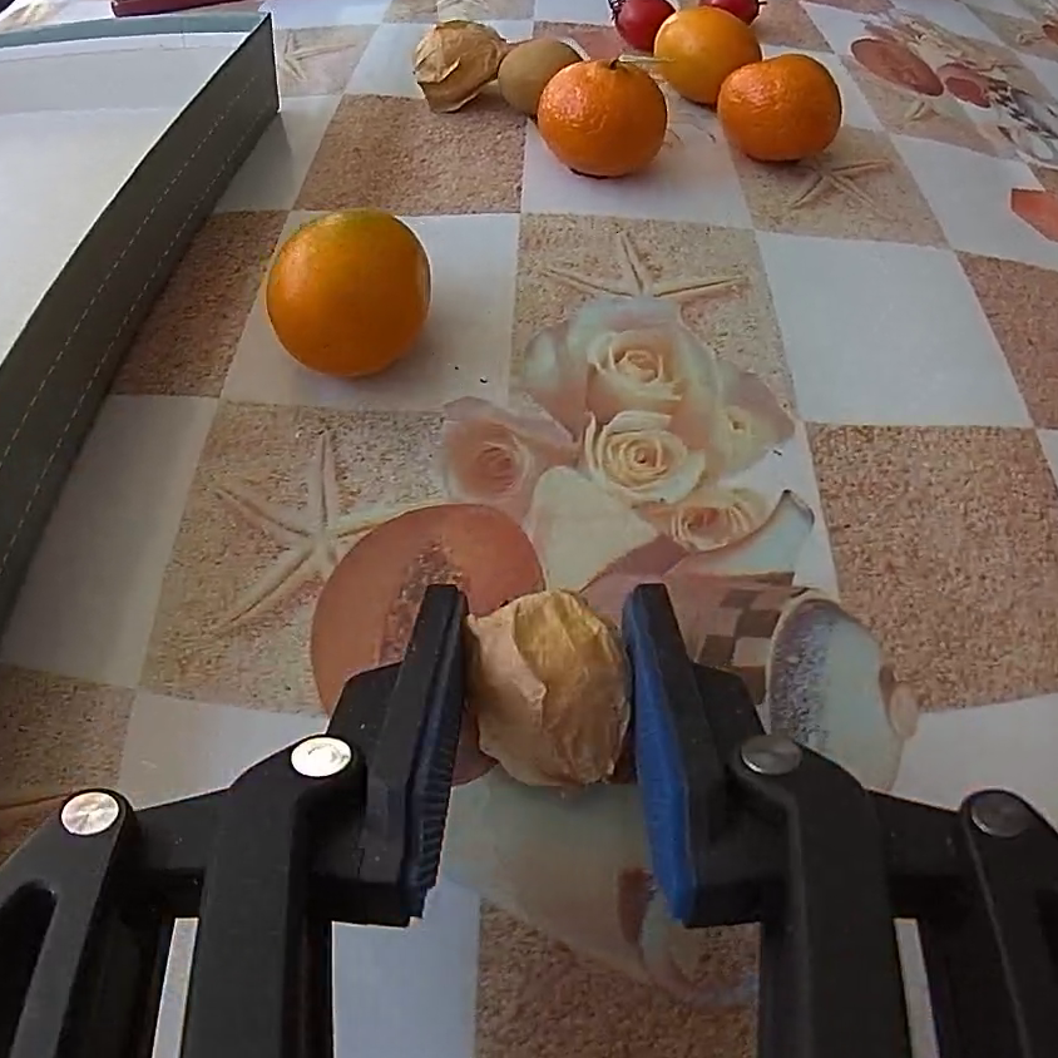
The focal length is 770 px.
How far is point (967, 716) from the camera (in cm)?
11.7
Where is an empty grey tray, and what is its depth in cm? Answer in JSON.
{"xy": [98, 329], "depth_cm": 14.8}
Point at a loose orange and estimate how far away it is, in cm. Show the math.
Pixel: (349, 310)
Opposite edges: (268, 320), (429, 271)
Size in pixels = √((429 - 268)² + (320 - 271)²) = 168 px
Actual size ≈ 3.4 cm
Distance = focal length · actual size / size in pixels = 770 · 3.4 / 168 = 15.6 cm
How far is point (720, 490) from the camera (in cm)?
14.6
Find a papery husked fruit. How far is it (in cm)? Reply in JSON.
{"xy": [552, 686], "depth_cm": 10.1}
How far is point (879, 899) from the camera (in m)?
0.055
